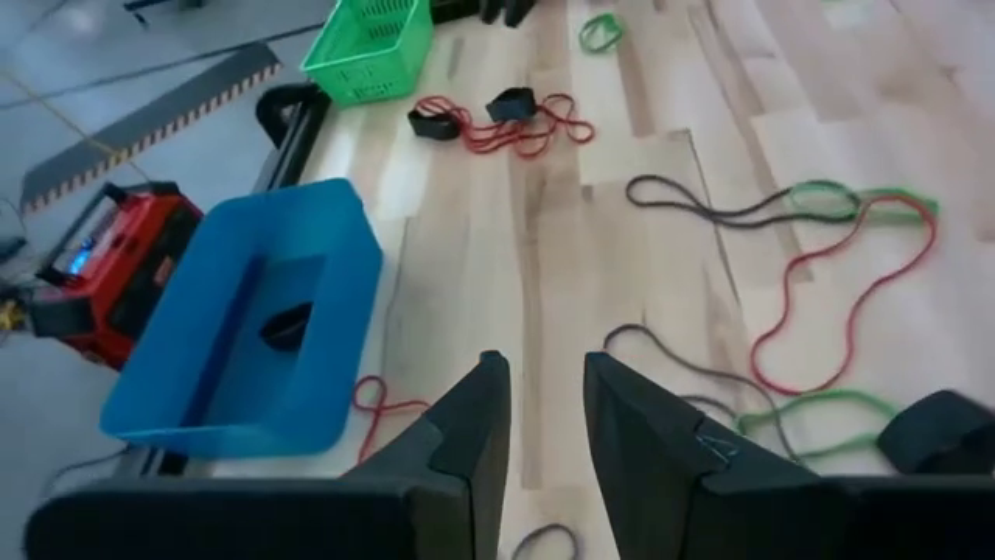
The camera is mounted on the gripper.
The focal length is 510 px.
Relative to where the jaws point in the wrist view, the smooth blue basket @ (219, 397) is 14.0 cm down.
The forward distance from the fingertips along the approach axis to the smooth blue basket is 20.7 cm.
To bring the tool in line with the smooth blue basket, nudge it left.
